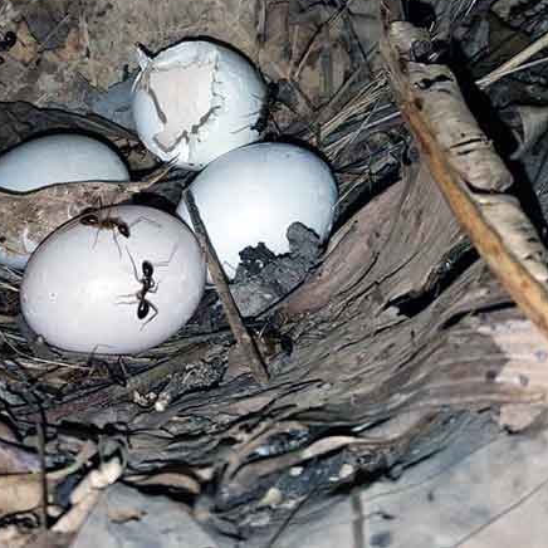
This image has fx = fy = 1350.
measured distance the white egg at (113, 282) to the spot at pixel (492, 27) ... 105 mm.
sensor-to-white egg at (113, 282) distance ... 269 mm.
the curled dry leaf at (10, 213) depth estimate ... 285 mm.
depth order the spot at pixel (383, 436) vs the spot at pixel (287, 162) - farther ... The spot at pixel (287, 162).
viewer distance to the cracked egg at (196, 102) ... 295 mm.
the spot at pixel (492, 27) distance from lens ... 304 mm.
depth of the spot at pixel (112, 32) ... 316 mm.
